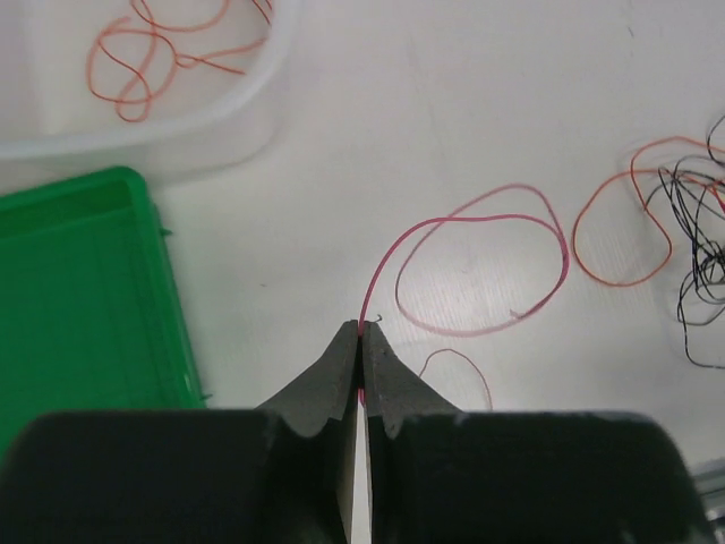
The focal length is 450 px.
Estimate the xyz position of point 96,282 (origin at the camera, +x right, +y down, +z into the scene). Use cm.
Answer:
(-23.2, 0.1, 41.1)

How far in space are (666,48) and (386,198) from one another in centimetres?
32.4

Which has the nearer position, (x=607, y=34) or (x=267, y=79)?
(x=267, y=79)

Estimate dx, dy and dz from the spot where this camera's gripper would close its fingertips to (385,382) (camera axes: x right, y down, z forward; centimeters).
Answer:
(0.9, 0.3, -5.8)

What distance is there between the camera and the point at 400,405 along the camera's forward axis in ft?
0.259

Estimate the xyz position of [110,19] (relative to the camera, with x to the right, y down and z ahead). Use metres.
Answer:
(-0.229, -0.252, 0.427)

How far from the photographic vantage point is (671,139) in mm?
423

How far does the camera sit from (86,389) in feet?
1.325

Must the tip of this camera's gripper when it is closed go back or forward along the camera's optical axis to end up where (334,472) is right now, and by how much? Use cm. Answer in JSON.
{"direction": "back", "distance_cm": 9.9}

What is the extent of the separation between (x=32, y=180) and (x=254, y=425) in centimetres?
40.5

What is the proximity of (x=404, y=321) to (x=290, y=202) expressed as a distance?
154 millimetres

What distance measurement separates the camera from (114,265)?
412 millimetres

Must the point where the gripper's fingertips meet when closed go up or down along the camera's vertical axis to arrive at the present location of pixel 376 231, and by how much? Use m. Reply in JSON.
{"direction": "up", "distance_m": 0.064}

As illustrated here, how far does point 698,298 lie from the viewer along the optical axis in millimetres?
404

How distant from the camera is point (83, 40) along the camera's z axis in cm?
42.6

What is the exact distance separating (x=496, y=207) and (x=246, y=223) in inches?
9.30

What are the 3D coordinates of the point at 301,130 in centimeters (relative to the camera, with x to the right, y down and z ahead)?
(-4.6, -14.4, 42.4)

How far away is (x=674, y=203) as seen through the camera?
0.417 metres

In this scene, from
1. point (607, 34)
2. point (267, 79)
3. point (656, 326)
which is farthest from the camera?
point (607, 34)

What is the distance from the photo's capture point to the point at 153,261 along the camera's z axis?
355mm

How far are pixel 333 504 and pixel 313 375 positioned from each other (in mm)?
37

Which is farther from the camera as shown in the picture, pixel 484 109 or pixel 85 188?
pixel 484 109

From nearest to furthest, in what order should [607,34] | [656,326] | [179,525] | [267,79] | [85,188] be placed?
1. [179,525]
2. [267,79]
3. [85,188]
4. [656,326]
5. [607,34]

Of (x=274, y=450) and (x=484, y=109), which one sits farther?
(x=484, y=109)

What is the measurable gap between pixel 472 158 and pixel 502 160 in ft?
0.094

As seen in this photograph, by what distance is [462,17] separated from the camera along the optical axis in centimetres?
43.4

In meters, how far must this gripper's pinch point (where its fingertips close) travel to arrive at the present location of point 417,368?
0.270
